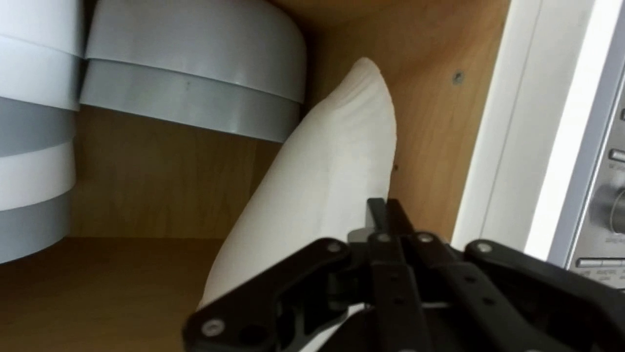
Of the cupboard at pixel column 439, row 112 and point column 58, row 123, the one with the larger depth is point column 58, row 123.
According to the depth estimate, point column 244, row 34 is 246 mm from the camera.
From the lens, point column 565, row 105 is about 144 mm away.
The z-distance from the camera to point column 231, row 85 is 242 mm.
